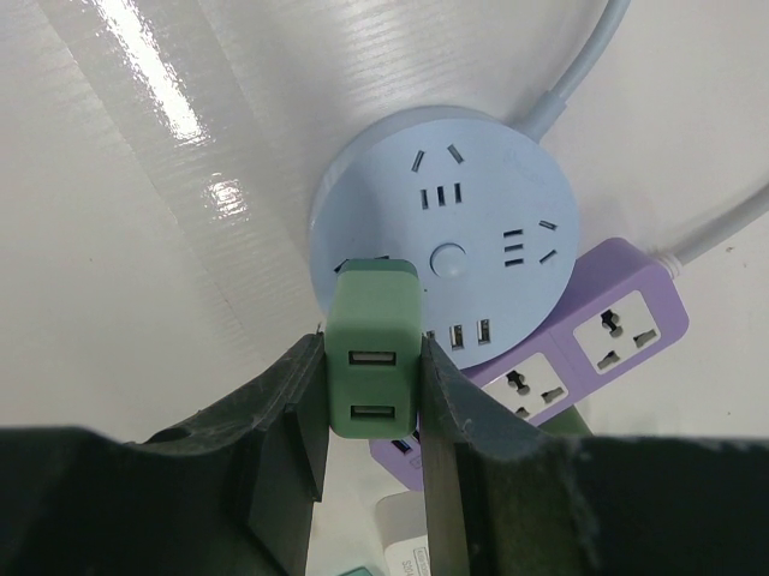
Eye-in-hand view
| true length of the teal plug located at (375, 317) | 60 mm |
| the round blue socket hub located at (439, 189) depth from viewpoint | 172 mm |
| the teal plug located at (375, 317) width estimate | 26 mm |
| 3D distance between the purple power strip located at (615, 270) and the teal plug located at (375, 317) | 127 mm |
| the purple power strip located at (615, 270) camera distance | 205 mm |
